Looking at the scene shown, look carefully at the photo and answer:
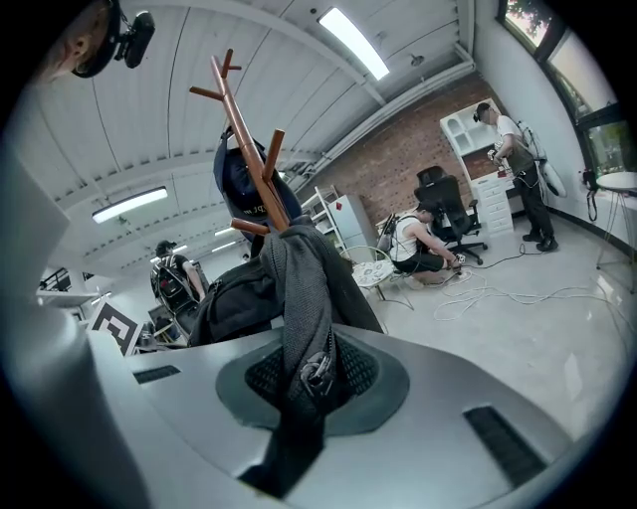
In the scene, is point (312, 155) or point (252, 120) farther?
point (312, 155)

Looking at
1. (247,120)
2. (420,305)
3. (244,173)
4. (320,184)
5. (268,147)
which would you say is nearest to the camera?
(244,173)

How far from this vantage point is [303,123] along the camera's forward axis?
2079 millimetres

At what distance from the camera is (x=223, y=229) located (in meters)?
4.621

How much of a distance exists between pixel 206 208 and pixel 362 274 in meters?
3.879

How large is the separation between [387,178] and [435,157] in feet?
3.172

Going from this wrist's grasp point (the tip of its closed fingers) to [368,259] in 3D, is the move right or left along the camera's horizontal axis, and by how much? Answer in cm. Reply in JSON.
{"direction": "right", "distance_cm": 101.0}

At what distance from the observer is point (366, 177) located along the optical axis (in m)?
2.903

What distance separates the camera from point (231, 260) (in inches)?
237.05

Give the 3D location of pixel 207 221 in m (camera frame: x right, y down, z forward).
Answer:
(-3.223, -0.895, 3.733)

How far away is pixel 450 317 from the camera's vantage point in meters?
0.889

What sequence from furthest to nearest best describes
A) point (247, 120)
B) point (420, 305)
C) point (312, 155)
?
point (312, 155) > point (247, 120) > point (420, 305)

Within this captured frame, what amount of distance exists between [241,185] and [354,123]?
3.524 meters

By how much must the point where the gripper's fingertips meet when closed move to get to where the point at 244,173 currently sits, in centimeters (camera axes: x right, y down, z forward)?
(-15.0, -21.9, 17.1)

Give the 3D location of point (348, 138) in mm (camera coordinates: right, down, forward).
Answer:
(573, -2176, 2454)

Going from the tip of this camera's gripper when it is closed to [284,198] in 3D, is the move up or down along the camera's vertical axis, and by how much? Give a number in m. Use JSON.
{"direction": "up", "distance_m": 0.159}

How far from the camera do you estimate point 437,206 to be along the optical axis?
1280mm

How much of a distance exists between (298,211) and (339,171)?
3.475 metres

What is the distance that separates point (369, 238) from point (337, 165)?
72.46 inches

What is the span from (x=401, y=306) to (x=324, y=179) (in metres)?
3.309

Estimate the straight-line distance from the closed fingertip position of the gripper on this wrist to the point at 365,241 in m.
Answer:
2.902

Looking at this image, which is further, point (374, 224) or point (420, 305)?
point (374, 224)

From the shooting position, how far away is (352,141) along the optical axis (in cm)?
258.1

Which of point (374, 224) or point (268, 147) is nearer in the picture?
point (268, 147)

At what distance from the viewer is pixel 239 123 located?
0.251m

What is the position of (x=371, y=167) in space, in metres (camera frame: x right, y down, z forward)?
(1.080, -1.732, 2.748)

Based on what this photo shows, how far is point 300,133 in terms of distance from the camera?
231.5cm
